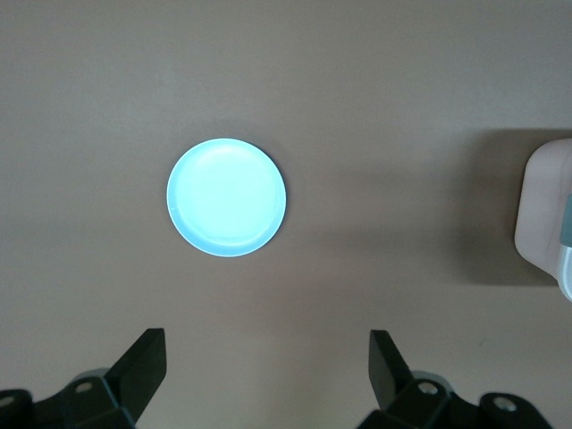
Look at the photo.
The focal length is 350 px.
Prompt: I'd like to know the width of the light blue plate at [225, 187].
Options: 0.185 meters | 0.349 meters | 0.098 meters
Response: 0.185 meters

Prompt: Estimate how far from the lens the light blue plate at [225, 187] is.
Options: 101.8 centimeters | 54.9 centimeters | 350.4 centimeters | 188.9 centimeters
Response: 54.9 centimeters

